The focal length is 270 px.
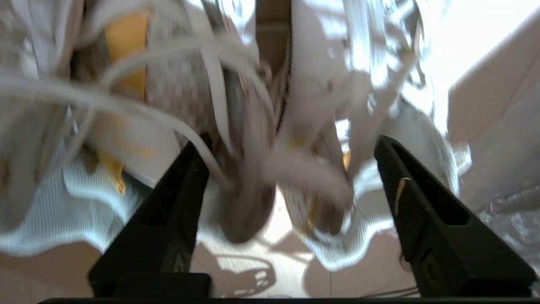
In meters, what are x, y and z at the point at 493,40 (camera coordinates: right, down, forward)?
(0.178, -0.091, 0.217)

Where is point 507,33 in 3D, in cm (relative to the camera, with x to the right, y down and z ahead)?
(18.8, -9.5, 21.5)

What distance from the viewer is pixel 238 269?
45.1cm

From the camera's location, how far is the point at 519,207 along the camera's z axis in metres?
0.416

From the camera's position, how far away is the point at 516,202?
1.362ft

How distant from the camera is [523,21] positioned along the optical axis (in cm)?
20.9

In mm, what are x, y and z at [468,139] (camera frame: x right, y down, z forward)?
(225, -16, 309)

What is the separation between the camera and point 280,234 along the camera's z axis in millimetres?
399

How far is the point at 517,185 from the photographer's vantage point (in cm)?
39.5

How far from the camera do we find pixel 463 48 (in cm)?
21.4

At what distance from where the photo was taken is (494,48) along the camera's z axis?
0.732 ft

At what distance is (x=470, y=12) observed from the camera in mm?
195
